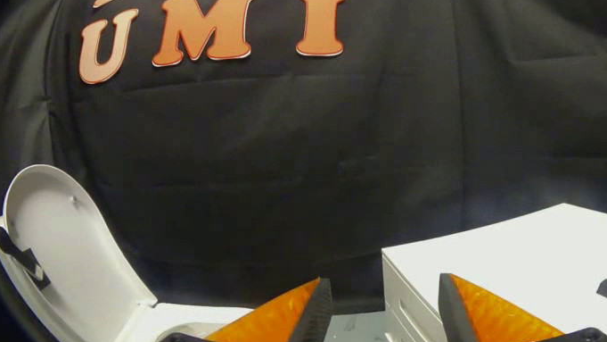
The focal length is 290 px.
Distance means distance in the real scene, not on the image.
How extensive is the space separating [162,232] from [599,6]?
194.5 centimetres

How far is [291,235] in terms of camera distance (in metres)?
1.13

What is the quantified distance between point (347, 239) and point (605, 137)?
3.490 ft

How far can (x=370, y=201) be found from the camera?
3.655ft

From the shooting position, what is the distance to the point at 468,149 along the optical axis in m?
1.05

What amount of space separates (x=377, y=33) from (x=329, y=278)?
3.808 ft

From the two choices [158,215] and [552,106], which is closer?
[552,106]

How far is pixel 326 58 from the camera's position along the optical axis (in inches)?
40.12

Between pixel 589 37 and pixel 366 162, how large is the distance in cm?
101.5

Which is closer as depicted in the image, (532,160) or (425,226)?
(532,160)

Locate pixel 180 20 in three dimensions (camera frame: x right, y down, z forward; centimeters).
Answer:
(-54.3, -65.1, 94.6)

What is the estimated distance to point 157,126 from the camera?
1029mm

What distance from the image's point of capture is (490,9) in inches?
32.42

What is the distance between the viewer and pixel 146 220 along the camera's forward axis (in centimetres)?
110.5

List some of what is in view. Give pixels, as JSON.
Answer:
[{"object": "white toilet lid", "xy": [68, 251]}, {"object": "white drawer cabinet", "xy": [522, 251]}]

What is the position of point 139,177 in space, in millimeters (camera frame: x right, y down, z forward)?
(-688, 32, 1066)

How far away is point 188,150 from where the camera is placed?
1053 mm
